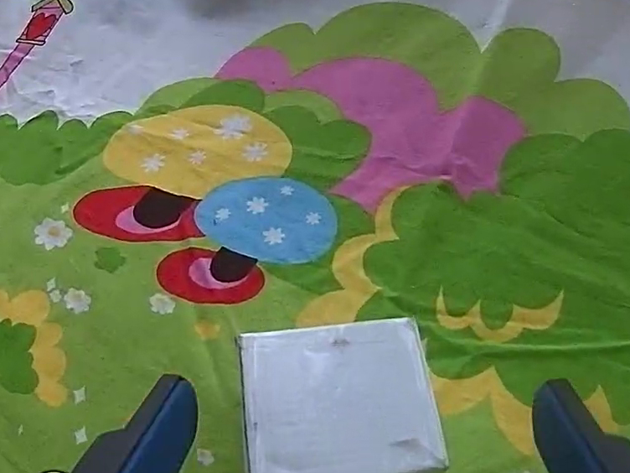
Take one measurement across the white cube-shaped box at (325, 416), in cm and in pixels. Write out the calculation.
Physical span ≈ 4.4 cm
Edges: (243, 425), (437, 406)
Apparent span = sqrt((437 - 243)^2 + (425 - 406)^2) = 195 px
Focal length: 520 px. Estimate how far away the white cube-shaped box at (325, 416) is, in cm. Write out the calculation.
Distance from the camera = focal length * physical span / apparent span = 520 * 4.4 / 195 = 11.7 cm
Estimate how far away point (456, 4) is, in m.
0.217
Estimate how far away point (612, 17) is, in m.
0.200
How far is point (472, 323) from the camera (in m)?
0.158
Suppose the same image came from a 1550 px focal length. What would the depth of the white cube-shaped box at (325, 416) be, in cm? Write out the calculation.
Distance from the camera = focal length * physical span / apparent span = 1550 * 4.4 / 195 = 35.0 cm
